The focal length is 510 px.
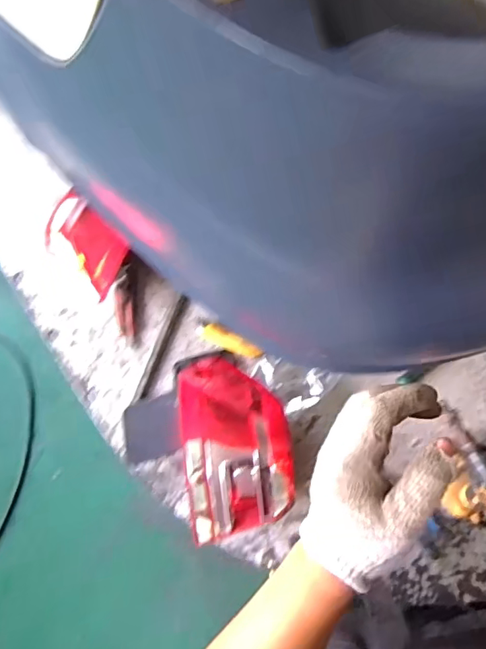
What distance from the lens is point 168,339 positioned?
1.020 m

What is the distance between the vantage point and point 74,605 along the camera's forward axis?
1.480m

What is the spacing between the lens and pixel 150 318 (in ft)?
3.317

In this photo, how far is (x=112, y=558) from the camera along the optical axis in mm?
1520

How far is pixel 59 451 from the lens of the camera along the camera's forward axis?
151.5 centimetres

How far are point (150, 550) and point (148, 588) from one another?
10.1cm

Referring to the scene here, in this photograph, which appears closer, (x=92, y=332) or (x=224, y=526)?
(x=224, y=526)

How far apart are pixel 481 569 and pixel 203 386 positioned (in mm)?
563

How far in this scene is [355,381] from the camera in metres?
1.001

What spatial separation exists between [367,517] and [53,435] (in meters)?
1.338

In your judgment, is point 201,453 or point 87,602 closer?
point 201,453

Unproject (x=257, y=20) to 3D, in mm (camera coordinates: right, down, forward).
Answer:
(6, -133, 223)

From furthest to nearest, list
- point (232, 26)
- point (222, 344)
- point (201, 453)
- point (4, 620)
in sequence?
point (4, 620)
point (222, 344)
point (201, 453)
point (232, 26)

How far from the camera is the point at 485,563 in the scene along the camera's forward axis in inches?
34.10

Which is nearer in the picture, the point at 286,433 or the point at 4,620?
the point at 286,433

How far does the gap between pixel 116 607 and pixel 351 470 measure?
140.2 centimetres

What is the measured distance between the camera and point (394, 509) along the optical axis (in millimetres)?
357

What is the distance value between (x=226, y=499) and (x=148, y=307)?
0.401m

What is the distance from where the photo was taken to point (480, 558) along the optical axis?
0.868m

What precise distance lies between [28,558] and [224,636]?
1281mm

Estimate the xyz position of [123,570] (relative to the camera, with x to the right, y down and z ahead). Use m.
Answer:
(-0.350, 0.721, 1.501)

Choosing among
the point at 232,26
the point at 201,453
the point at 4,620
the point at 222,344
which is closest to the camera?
the point at 232,26

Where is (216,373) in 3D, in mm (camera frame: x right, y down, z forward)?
(-46, 85, 893)
